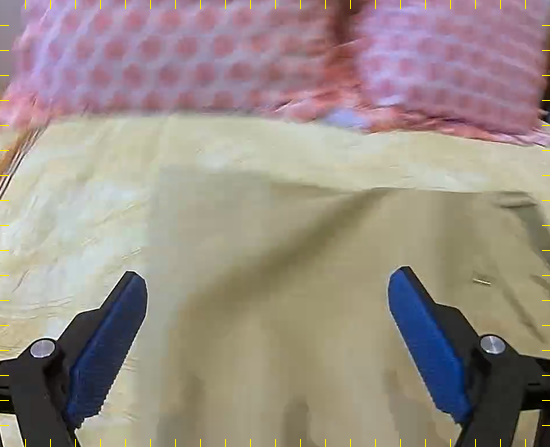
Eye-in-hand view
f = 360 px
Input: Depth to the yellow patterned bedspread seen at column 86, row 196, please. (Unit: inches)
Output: 11.1 in
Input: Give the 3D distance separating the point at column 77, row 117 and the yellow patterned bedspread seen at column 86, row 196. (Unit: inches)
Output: 7.2 in
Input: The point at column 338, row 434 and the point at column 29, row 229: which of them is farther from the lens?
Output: the point at column 29, row 229
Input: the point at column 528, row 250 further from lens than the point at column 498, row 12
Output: no
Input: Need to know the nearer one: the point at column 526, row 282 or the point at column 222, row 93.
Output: the point at column 526, row 282
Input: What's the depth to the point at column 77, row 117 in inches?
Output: 15.6 in
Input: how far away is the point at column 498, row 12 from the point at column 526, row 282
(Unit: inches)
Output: 17.3 in
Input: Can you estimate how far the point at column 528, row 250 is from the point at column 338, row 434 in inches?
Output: 10.3 in
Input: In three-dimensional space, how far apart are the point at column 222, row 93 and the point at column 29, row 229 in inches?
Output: 11.0 in
